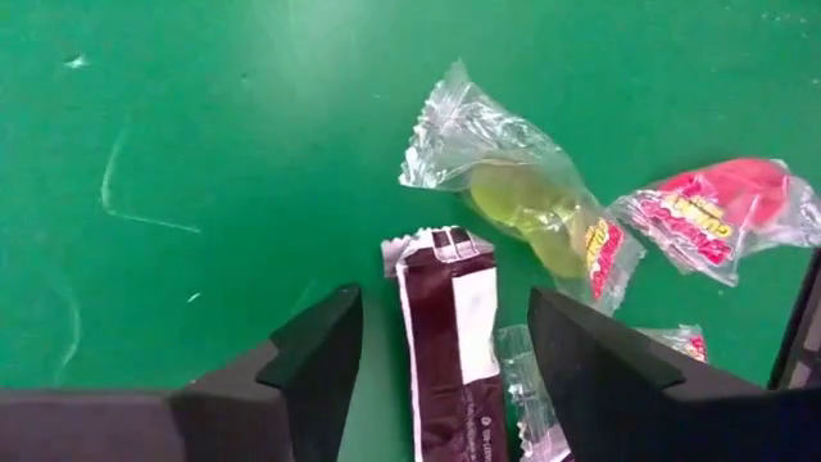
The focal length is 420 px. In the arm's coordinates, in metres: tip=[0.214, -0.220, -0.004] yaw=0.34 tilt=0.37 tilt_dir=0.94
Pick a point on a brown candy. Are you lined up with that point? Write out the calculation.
Brown candy: at (449, 339)
Spot straight below the gripper: (451, 306)
Error right in the image ≈ -0.002 m
Error up in the image ≈ -0.007 m
Image right, in the arm's axes = (cos(yaw), sin(yaw)) = (cos(0.34), sin(0.34)) = (0.943, 0.333)
Image up, in the arm's axes = (-sin(yaw), cos(yaw)) = (-0.333, 0.943)
Move = error right × image right + error up × image up = -0.002 × (0.943, 0.333) + (-0.007) × (-0.333, 0.943) = (0.000, -0.007) m
New position = tip + move = (0.214, -0.220) + (0.000, -0.007) = (0.214, -0.227) m
Distance to move = √(0.000² + (-0.007)²) = 0.007 m
Lined up (within 0.02 m)? 0.007 < 0.02, so yes
